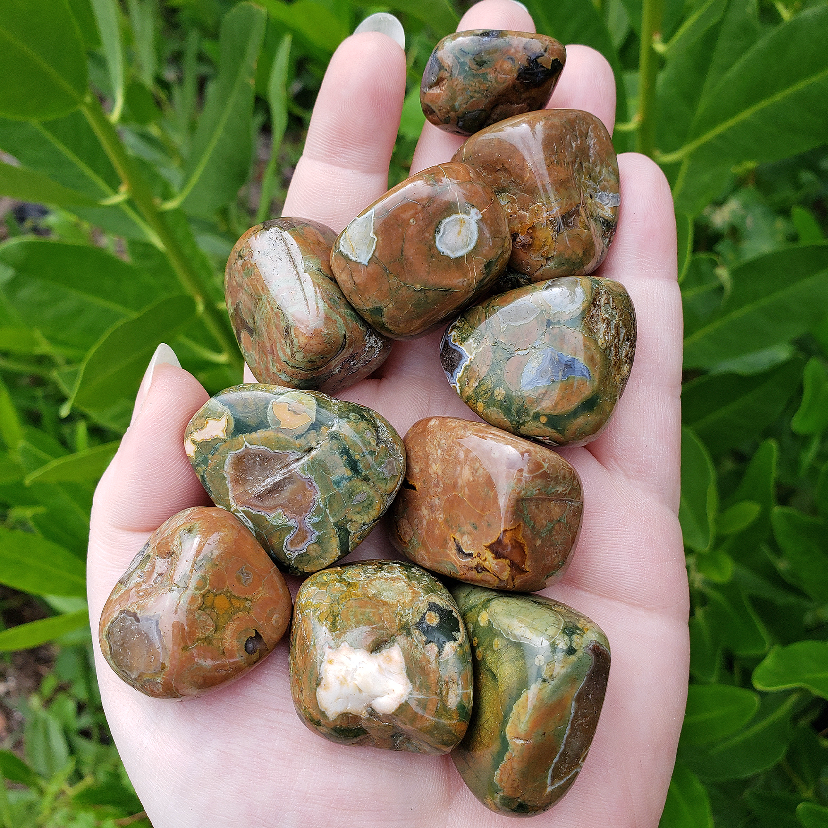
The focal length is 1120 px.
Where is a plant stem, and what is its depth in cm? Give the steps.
Pixel: (160, 227)
Opposite edges: (86, 95), (240, 368)
Apparent span = √((240 - 86)² + (368 - 95)²) = 313 px
Physical span ≈ 6.9 cm
Distance from the camera = focal length × physical span / apparent span = 1120 × 6.9 / 313 = 24.7 cm
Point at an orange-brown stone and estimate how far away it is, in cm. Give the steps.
Pixel: (194, 607)
Opposite edges: (125, 680), (256, 541)
Apparent span = √((256 - 125)² + (680 - 541)²) = 191 px
Physical span ≈ 3.3 cm
Distance from the camera = focal length × physical span / apparent span = 1120 × 3.3 / 191 = 19.4 cm
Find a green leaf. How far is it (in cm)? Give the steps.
Pixel: (128, 352)
Opposite edges: (63, 410), (191, 297)
Apparent span = √((191 - 63)² + (410 - 297)²) = 171 px
Physical span ≈ 3.5 cm
Distance from the camera = focal length × physical span / apparent span = 1120 × 3.5 / 171 = 22.9 cm
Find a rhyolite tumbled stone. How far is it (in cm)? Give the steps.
Pixel: (529, 698)
Opposite edges: (524, 815), (534, 595)
Apparent span = √((534 - 524)² + (815 - 595)²) = 220 px
Physical span ≈ 3.7 cm
Distance from the camera = focal length × physical span / apparent span = 1120 × 3.7 / 220 = 18.8 cm
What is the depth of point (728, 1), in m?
0.24
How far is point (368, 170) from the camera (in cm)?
23.7
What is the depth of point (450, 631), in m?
0.19
